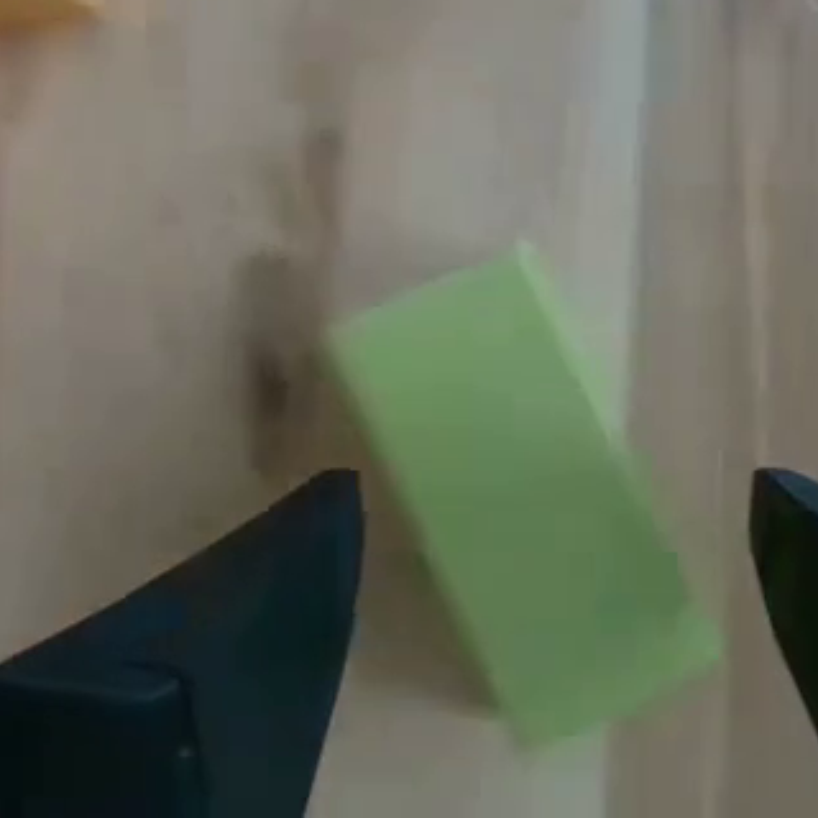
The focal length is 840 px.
**How far would the fingers have to move in a straight line to touch the green block at pixel x=520, y=492 (mm)?**
around 7 millimetres

